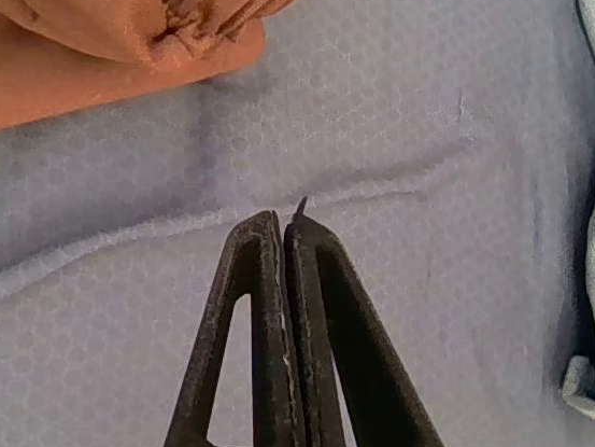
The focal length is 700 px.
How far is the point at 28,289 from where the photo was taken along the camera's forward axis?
0.774 feet

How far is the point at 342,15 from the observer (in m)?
0.29

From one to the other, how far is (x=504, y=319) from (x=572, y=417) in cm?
7.1

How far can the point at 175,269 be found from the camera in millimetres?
266

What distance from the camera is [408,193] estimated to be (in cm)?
32.4

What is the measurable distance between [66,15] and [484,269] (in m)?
0.24

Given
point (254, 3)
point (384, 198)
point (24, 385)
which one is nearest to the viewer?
point (254, 3)

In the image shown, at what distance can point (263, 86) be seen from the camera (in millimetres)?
284

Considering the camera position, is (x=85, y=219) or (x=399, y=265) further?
(x=399, y=265)

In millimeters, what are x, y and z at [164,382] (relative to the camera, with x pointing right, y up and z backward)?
(-53, -62, -266)

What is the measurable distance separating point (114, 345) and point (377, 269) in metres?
0.12

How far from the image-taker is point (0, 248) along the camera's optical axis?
0.760ft

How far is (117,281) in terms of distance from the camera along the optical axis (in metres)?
0.25

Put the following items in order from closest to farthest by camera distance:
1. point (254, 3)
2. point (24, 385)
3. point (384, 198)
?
point (254, 3) → point (24, 385) → point (384, 198)

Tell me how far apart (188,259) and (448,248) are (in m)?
0.13

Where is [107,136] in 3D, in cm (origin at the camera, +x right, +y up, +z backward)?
(-7.1, 3.2, -25.2)

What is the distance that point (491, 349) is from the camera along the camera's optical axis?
1.144 feet

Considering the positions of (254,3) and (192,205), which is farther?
(192,205)

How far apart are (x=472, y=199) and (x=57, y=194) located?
195 mm

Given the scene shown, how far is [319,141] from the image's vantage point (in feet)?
0.98

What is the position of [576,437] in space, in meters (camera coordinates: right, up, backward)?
(0.144, -0.112, -0.375)

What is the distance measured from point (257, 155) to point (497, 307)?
0.15 metres
